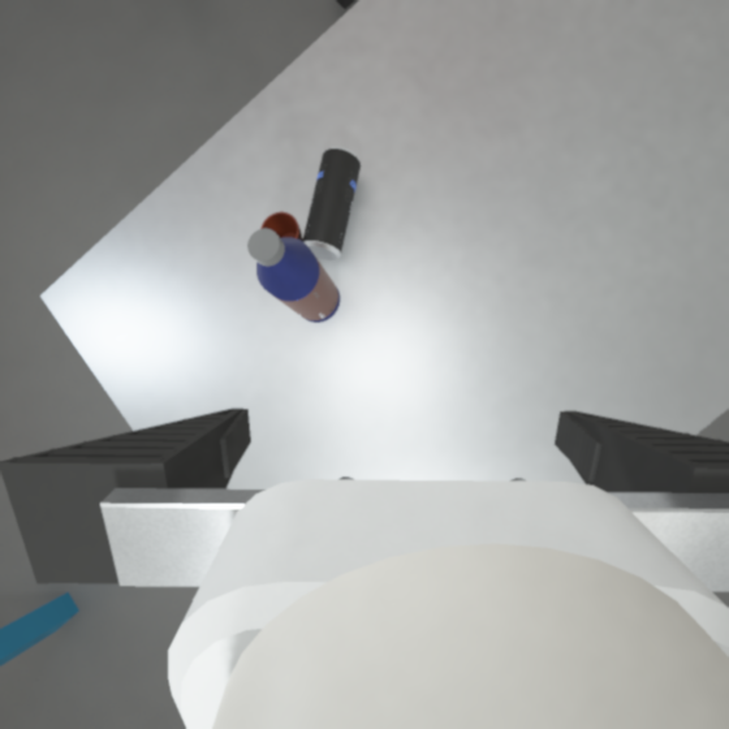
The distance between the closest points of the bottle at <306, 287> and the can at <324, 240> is 24 mm.
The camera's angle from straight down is 10°.
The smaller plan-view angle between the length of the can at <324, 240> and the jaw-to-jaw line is 78°.
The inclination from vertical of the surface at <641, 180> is 90°.
